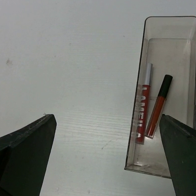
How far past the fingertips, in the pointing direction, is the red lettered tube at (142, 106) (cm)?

Approximately 10 cm.

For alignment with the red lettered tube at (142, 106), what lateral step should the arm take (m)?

Right 0.06 m.

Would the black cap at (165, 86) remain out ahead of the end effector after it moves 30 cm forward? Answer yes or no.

No.

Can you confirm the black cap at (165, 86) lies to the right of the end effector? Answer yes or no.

Yes.

